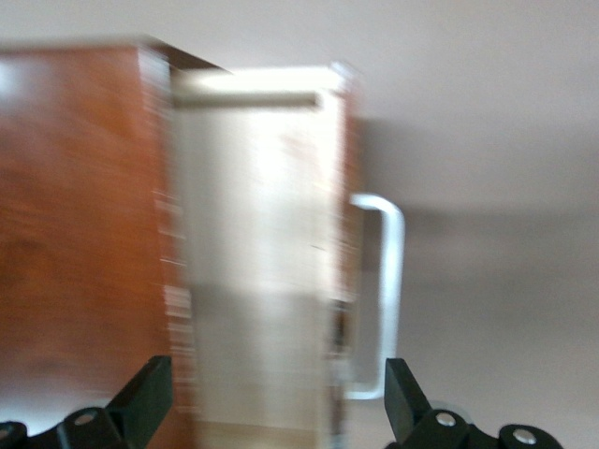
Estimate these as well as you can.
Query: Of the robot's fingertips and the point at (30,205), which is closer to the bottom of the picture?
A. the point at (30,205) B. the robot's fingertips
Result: B
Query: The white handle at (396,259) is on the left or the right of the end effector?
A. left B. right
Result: B
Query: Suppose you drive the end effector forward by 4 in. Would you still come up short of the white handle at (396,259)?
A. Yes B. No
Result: A
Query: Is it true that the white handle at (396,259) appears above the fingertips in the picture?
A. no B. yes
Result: B
